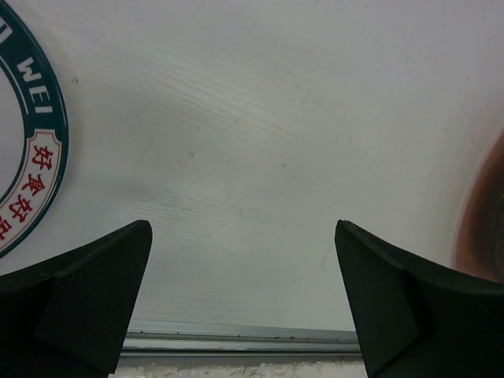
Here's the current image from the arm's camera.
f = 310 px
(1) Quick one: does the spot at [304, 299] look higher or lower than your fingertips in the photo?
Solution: Lower.
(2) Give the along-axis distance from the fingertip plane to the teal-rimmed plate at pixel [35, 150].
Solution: 2.4 inches.
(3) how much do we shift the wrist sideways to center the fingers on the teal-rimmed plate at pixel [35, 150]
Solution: Left by 5.2 inches.
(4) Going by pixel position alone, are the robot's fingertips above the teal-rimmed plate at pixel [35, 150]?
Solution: No.
